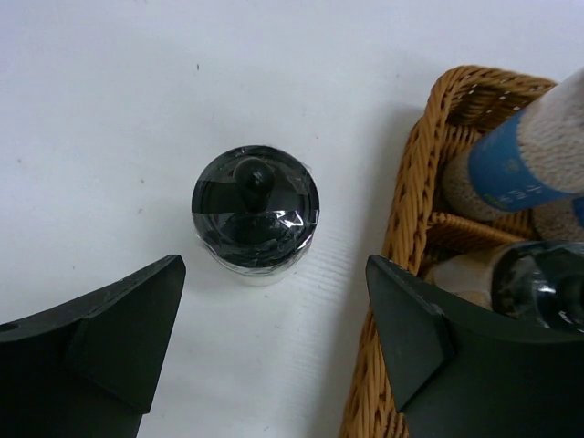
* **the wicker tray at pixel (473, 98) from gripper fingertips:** 22.2 centimeters.
